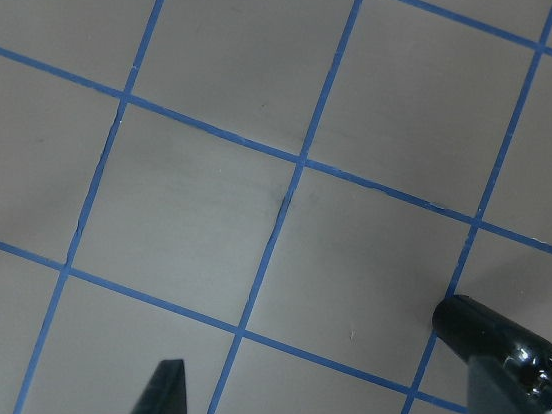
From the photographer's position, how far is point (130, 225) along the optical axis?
60.7 cm

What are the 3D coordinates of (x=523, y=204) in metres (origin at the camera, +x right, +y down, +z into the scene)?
(0.321, -0.003, 0.591)

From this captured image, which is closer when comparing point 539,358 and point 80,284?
point 539,358

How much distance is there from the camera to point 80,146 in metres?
0.604

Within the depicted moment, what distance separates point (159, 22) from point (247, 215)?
0.272m

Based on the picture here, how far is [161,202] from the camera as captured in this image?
23.81 inches

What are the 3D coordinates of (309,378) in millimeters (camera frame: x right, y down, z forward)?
(44, 225, 609)

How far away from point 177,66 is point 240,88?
8.6 cm

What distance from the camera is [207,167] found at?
0.601 meters

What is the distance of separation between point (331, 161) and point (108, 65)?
1.025ft

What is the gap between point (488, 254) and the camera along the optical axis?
59.6 centimetres

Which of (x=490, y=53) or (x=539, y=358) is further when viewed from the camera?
(x=490, y=53)

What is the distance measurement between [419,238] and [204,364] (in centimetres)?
32.6

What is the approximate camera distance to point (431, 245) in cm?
59.7

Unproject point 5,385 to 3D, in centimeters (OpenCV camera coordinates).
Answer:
(-35.7, 23.5, 62.1)

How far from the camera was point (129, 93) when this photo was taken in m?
0.599

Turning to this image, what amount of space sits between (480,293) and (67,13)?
2.117 feet

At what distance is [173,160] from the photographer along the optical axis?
1.974 ft

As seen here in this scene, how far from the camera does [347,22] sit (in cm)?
58.8

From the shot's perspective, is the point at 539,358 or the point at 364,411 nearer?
the point at 539,358

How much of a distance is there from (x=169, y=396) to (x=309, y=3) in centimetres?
56.1
